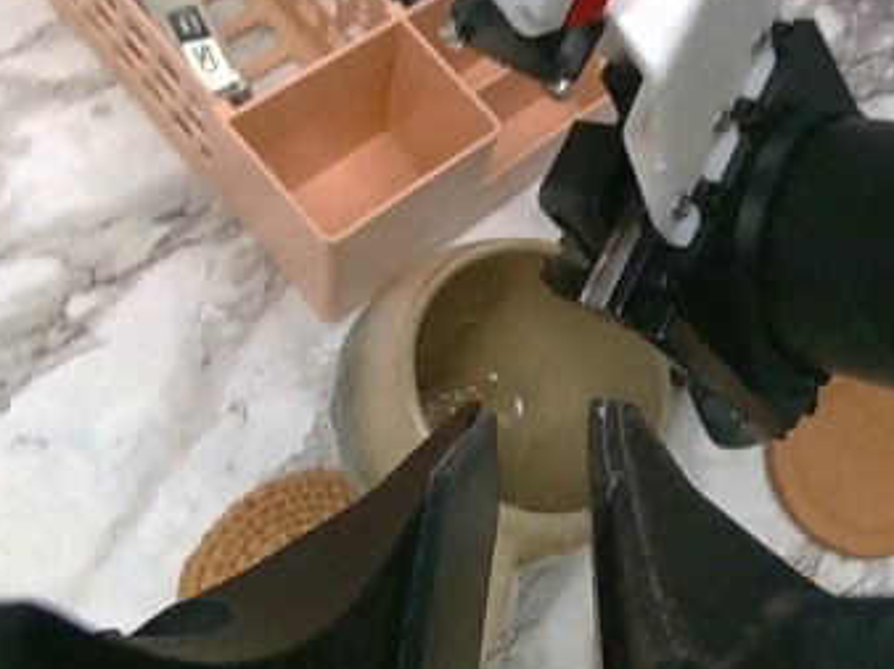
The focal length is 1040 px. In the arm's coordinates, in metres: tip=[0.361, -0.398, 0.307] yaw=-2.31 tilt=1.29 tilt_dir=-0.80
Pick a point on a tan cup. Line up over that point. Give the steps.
Tan cup: at (466, 331)
Where the gripper would land: (398, 627)
Offset right in the image ≈ 0.009 m
Offset up in the image ≈ 0.082 m
Image right, in the arm's axes = (cos(yaw), sin(yaw)) = (cos(-2.31), sin(-2.31)) = (-0.674, -0.739)
Image up, in the arm's axes = (-sin(yaw), cos(yaw)) = (0.739, -0.674)
Move = offset right * image right + offset up * image up = 0.009 * (-0.674, -0.739) + 0.082 * (0.739, -0.674) = (0.055, -0.062) m
Target = tip + move = (0.361, -0.398) + (0.055, -0.062) = (0.416, -0.460) m
Length of the move = sqrt(0.055^2 + (-0.062)^2) = 0.083 m
Lined up already (within 0.02 m)? 0.083 >= 0.02, so no
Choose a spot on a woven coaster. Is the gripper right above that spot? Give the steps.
Woven coaster: at (284, 506)
Where the gripper would land: (398, 627)
Offset right in the image ≈ -0.048 m
Offset up in the image ≈ 0.044 m
Image right, in the arm's axes = (cos(yaw), sin(yaw)) = (cos(-2.31), sin(-2.31)) = (-0.674, -0.739)
Image up, in the arm's axes = (-sin(yaw), cos(yaw)) = (0.739, -0.674)
Move = offset right * image right + offset up * image up = -0.048 * (-0.674, -0.739) + 0.044 * (0.739, -0.674) = (0.065, 0.006) m
Target = tip + move = (0.361, -0.398) + (0.065, 0.006) = (0.426, -0.392) m
Length of the move = sqrt(0.065^2 + 0.006^2) = 0.065 m
Lined up (within 0.02 m)? 0.065 >= 0.02, so no
